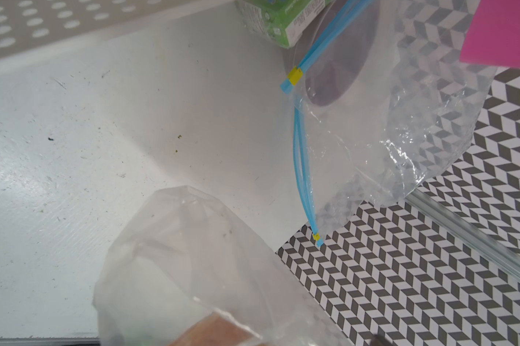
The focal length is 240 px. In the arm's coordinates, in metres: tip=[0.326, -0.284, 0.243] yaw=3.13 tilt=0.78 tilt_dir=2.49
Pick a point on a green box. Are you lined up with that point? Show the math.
Green box: at (278, 12)
Spot straight below the gripper: (67, 92)
Gap right in the picture: about 0.158 m
Gap up in the picture: about 0.040 m
Picture right, in the arm's axes = (cos(yaw), sin(yaw)) = (cos(3.13), sin(3.13)) = (-1.000, 0.012)
Picture up, in the arm's axes = (-sin(yaw), cos(yaw)) = (-0.012, -1.000)
Move = gap right * picture right + gap up * picture up = 0.158 * (-1.000, 0.012) + 0.040 * (-0.012, -1.000) = (-0.158, -0.038) m
New position = tip + move = (0.326, -0.284) + (-0.158, -0.038) = (0.168, -0.322) m
Length of the move = sqrt((-0.158)^2 + (-0.038)^2) = 0.163 m
Lined up (within 0.02 m)? 0.163 >= 0.02, so no
